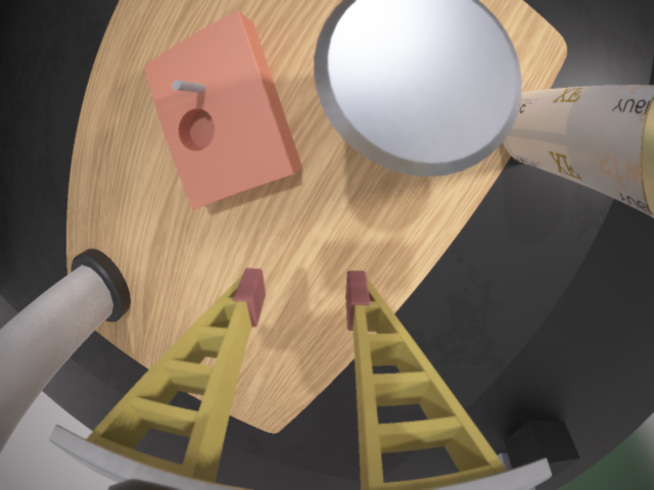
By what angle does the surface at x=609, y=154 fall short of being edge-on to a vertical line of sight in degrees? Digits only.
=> 0
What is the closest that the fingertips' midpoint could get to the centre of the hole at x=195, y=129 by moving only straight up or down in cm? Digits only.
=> 11
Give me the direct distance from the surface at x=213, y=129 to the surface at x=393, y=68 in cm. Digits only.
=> 16
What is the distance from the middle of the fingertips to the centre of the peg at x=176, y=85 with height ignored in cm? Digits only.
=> 12
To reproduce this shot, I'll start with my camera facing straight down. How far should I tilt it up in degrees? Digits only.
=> 25
